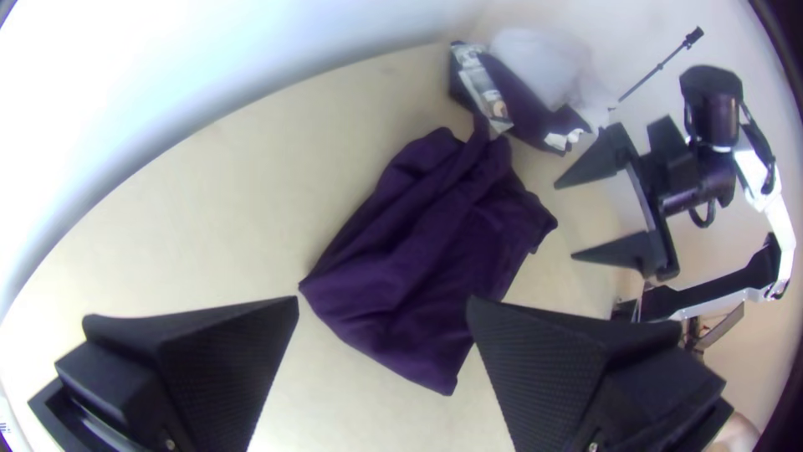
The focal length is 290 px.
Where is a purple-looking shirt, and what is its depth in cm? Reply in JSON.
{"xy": [427, 252], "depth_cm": 26.3}
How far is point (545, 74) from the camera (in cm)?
34.4
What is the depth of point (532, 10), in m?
0.666
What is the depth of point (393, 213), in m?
0.270
